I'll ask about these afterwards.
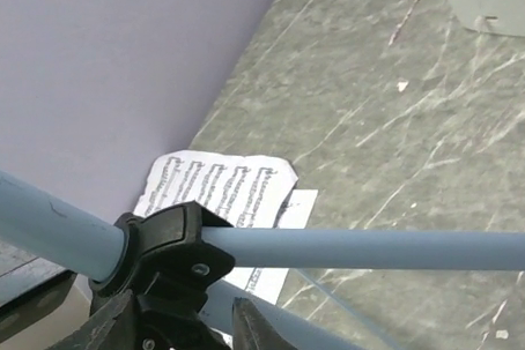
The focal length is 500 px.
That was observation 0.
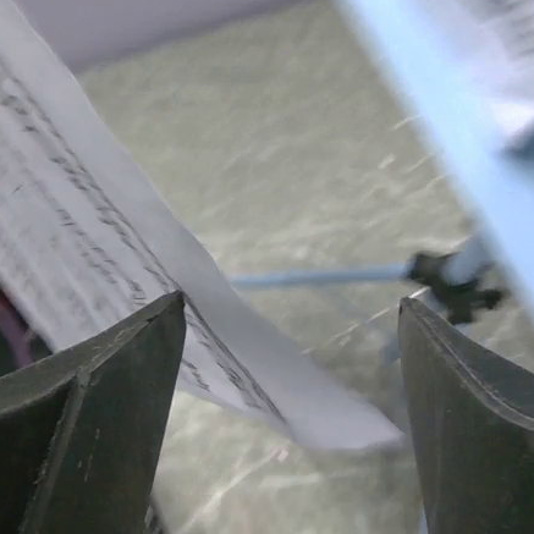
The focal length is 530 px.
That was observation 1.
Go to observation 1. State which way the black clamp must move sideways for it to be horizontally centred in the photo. Left.
